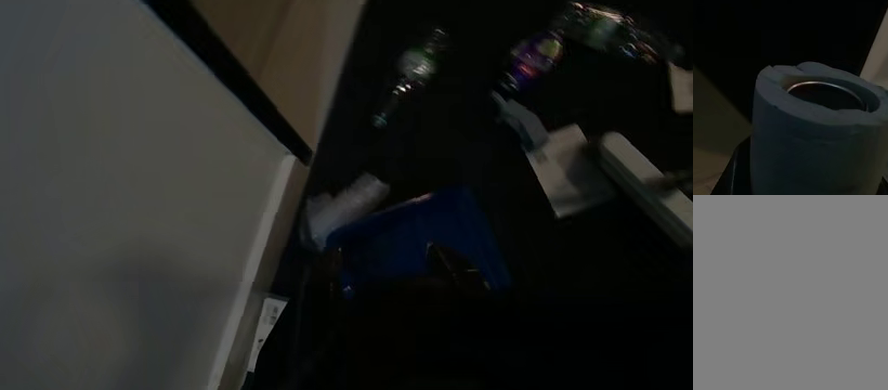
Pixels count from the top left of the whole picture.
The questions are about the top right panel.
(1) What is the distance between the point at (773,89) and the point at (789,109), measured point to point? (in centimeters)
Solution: 0.7 cm
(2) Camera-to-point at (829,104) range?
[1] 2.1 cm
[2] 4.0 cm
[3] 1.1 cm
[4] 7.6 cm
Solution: 4
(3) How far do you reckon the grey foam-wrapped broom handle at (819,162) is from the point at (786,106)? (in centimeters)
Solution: 1.1 cm
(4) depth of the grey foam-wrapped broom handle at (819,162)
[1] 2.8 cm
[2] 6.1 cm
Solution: 2
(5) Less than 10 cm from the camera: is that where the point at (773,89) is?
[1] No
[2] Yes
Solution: 2
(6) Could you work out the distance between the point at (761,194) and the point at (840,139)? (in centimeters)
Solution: 1.9 cm
